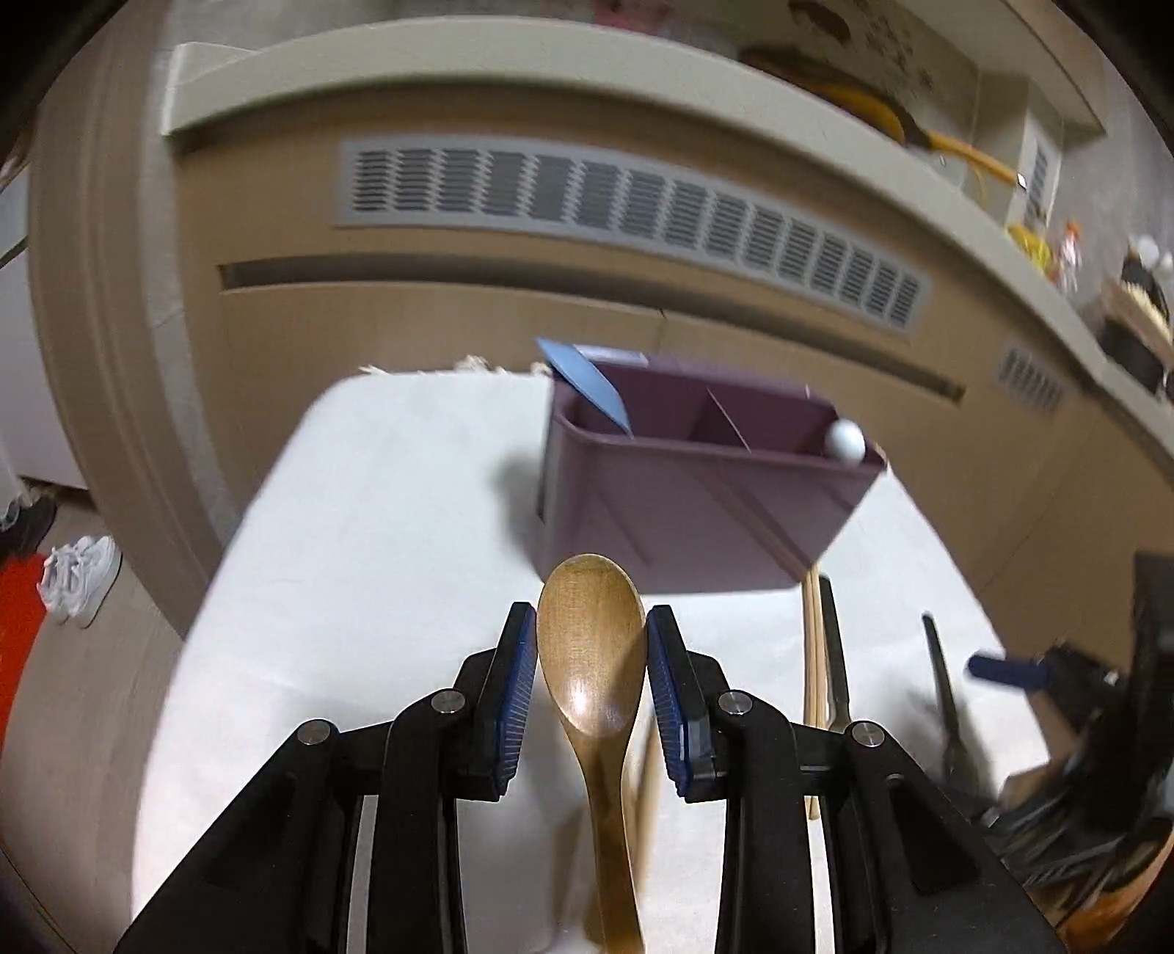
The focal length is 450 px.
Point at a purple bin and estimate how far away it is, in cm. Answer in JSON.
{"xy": [696, 506], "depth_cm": 20.6}
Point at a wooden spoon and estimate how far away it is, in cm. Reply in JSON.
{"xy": [592, 646], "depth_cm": 11.4}
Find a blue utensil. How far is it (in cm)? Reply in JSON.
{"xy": [587, 382], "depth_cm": 20.2}
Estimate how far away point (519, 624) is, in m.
0.109
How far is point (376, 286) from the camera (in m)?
0.333
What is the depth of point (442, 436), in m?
0.324
